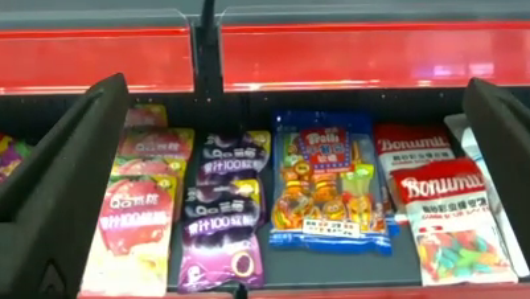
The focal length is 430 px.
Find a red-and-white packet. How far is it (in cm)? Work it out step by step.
Position in the image: (461, 253)
Opposite edges: (437, 161), (470, 282)
Size in the image = √((470 - 437)² + (282 - 161)²) = 125 px
Real size ≈ 17.1 cm
Distance = focal length × real size / size in the image = 430 × 17.1 / 125 = 58.8 cm
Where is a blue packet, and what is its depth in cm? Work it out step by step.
Position in the image: (327, 216)
Opposite edges: (276, 180), (383, 184)
Size in the image = √((383 - 276)² + (184 - 180)²) = 107 px
Real size ≈ 15.9 cm
Distance = focal length × real size / size in the image = 430 × 15.9 / 107 = 63.9 cm
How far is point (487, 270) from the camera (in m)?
0.572
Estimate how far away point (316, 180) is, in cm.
63.7
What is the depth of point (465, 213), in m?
0.599
